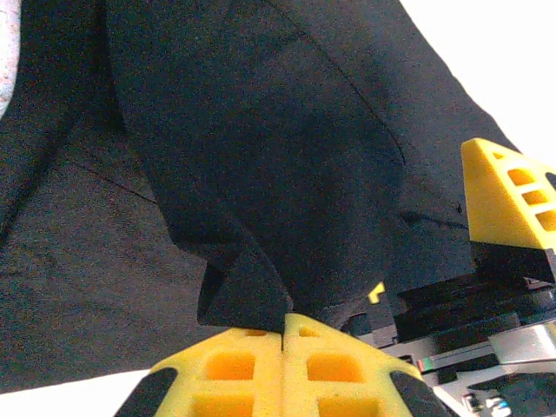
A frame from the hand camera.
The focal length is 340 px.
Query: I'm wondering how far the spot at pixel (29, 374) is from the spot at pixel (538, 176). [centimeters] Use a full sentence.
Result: The Euclidean distance from the spot at pixel (538, 176) to the spot at pixel (29, 374) measures 26.0 centimeters.
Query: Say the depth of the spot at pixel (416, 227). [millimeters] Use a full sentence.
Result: The spot at pixel (416, 227) is at a depth of 346 millimeters.
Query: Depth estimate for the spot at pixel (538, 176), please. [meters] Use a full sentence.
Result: From the lens, the spot at pixel (538, 176) is about 0.158 meters away.
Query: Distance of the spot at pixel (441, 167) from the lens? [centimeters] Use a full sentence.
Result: From the viewpoint of this photo, the spot at pixel (441, 167) is 35.1 centimeters away.
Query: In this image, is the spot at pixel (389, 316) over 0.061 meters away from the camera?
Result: yes
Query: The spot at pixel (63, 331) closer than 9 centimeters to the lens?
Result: no
